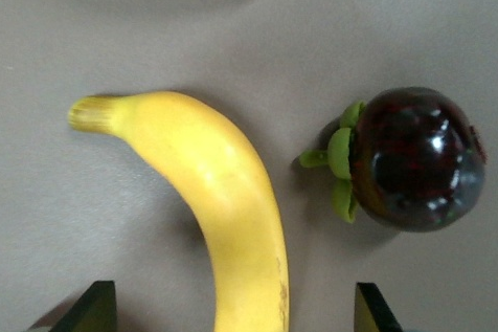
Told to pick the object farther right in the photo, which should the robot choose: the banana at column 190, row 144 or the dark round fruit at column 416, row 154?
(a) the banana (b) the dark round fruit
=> b
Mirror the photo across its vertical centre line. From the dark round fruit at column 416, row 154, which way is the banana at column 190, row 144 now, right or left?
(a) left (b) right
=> b
